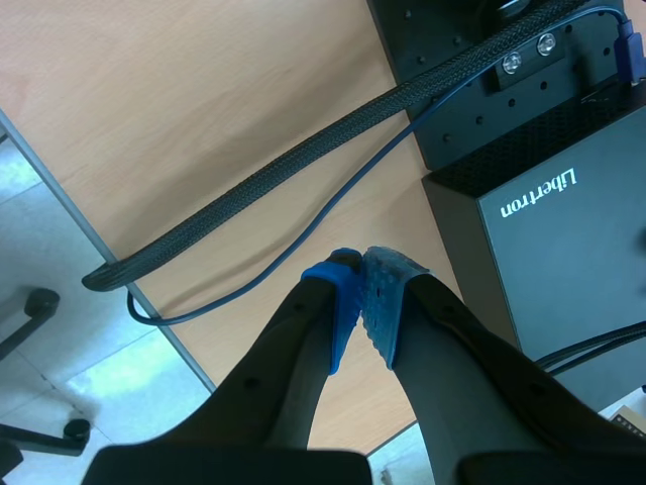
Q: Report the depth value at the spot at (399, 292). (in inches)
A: About 4.1 in.
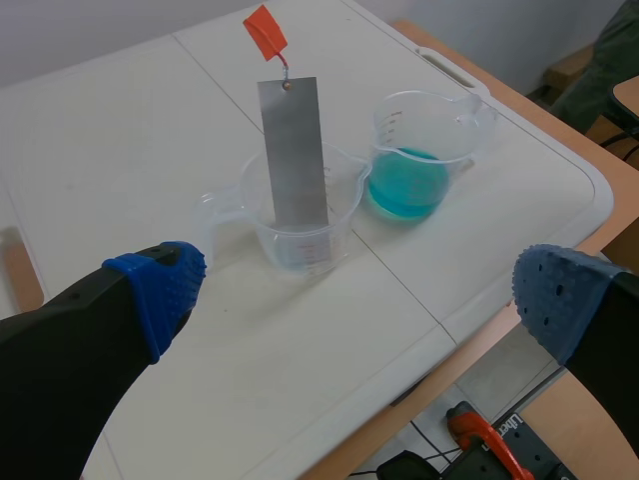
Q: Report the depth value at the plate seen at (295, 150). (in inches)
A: About 12.1 in.
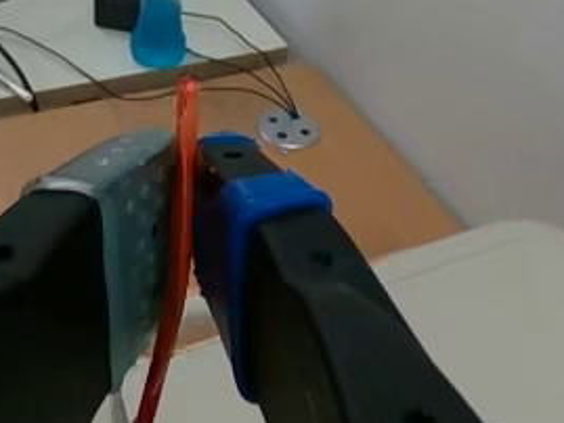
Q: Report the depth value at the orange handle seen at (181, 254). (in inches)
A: About 4.9 in.
